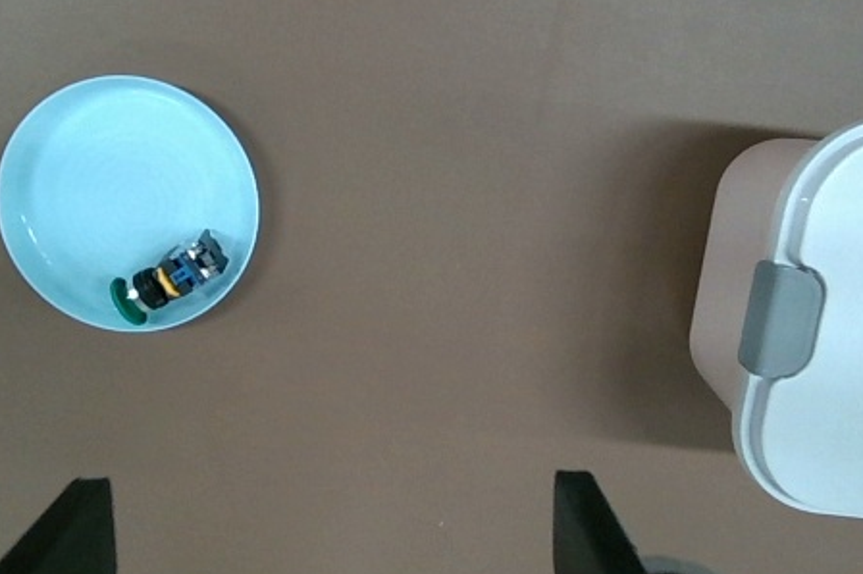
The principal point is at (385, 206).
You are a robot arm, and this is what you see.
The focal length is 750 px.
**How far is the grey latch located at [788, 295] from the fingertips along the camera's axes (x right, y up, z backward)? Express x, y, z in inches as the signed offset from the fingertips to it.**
(9.0, 0.5, -9.4)

